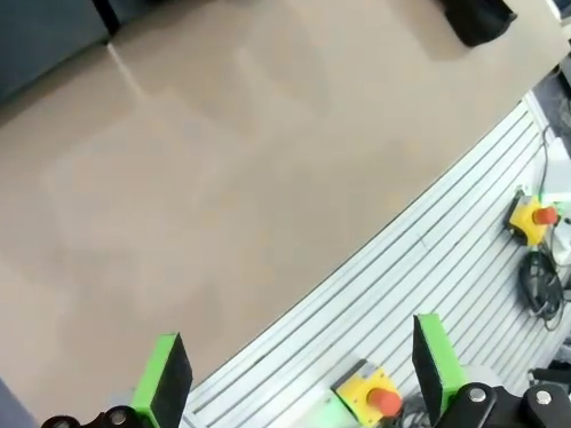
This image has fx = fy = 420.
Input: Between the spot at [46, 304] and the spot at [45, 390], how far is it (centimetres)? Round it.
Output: 9 centimetres
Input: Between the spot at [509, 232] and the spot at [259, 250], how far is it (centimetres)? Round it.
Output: 60 centimetres
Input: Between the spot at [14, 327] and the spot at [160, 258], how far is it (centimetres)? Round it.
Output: 18 centimetres
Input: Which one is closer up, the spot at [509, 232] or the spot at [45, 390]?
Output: The spot at [45, 390]
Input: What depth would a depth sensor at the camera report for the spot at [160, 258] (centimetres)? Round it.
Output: 42 centimetres
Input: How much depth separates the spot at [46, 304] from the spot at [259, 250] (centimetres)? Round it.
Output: 9 centimetres
